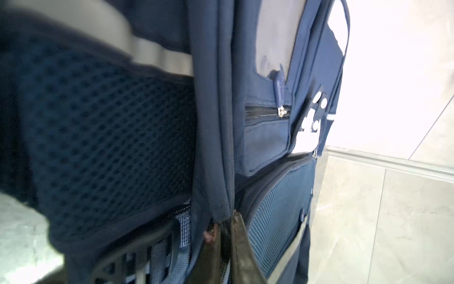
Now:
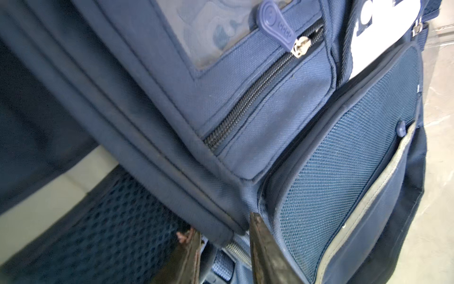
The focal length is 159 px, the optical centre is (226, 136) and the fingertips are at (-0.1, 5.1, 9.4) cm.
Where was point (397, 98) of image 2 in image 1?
[304, 190]
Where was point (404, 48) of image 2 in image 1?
[310, 159]
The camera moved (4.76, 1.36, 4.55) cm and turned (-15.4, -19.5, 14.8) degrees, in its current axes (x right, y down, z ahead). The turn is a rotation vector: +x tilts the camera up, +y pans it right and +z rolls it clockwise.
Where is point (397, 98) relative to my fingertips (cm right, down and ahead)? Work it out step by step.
In image 1: (304, 190)
Lens distortion: small, but non-square pixels can throw off triangulation
Depth by eye ≈ 16.6 cm
Right of the camera ≈ 18.0 cm
Down from the camera ≈ -3.6 cm
From the fingertips = (right, down, depth) - fingertips = (18.0, -3.6, 16.6) - (-0.1, 5.1, 9.4) = (18.1, -8.7, 7.2) cm
Between the fingers? no
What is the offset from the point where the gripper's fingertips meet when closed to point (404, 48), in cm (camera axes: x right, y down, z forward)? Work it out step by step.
In image 1: (310, 159)
Lens distortion: small, but non-square pixels can throw off triangulation
Depth by eye ≈ 15.2 cm
Right of the camera ≈ 17.1 cm
Down from the camera ≈ -7.8 cm
From the fingertips = (right, down, depth) - fingertips = (17.1, -7.8, 15.2) - (-0.1, 5.1, 9.4) = (17.2, -12.9, 5.8) cm
Between the fingers? no
